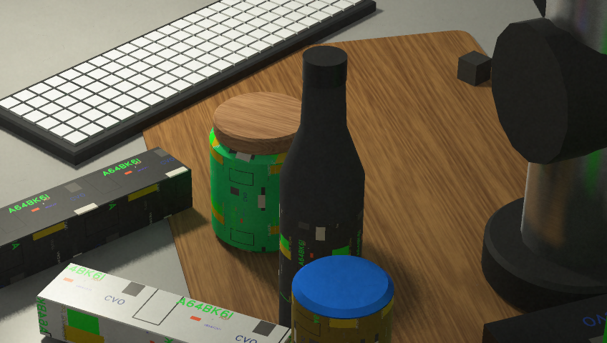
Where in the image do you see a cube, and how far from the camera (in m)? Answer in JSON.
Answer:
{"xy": [474, 68], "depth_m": 1.350}

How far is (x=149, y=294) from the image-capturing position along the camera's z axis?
1006 mm

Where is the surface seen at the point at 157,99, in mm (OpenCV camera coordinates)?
(-139, -68, 1300)

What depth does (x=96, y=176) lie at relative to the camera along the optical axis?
1137 millimetres

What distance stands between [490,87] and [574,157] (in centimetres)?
37.8

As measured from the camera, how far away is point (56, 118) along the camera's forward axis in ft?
4.163

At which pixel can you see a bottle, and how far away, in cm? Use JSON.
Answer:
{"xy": [319, 176], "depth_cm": 93.1}

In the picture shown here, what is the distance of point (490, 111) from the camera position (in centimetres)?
131.8

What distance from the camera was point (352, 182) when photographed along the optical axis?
0.940 meters

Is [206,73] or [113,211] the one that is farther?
[206,73]

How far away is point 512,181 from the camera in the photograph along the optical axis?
1211 millimetres

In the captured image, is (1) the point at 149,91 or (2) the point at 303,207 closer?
(2) the point at 303,207

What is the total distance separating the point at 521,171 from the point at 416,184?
0.098 meters

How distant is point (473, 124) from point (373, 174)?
13.3cm

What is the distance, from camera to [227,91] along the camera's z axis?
1.344 meters

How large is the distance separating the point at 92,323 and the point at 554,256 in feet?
1.152

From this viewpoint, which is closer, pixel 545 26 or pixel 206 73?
pixel 545 26

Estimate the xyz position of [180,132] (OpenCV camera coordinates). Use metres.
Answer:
(-0.114, -0.036, 1.276)

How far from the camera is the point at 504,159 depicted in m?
1.242
